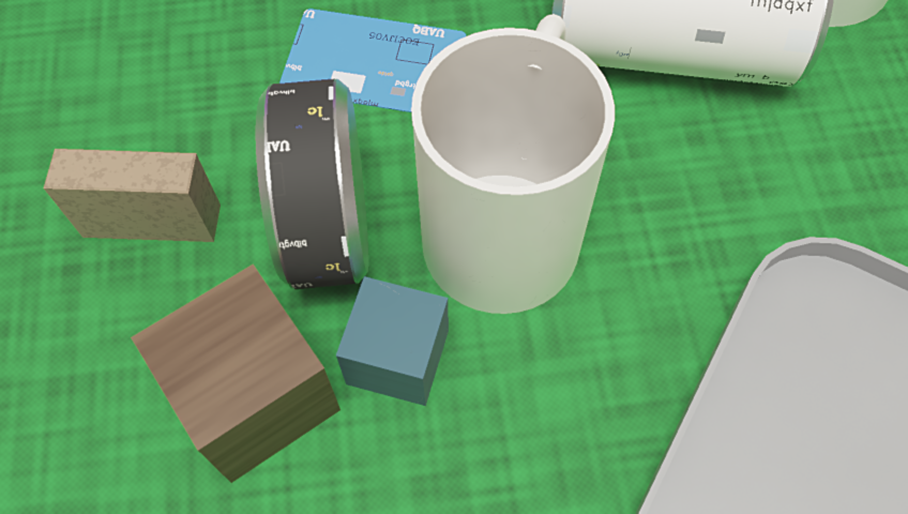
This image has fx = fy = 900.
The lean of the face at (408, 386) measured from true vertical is 0 deg.
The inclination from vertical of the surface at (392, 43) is 90 deg.
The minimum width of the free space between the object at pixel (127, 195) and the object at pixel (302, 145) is 3 cm.
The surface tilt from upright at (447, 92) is 0 deg.
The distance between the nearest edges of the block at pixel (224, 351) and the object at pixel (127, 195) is 5 cm.
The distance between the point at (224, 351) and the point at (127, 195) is 9 cm.
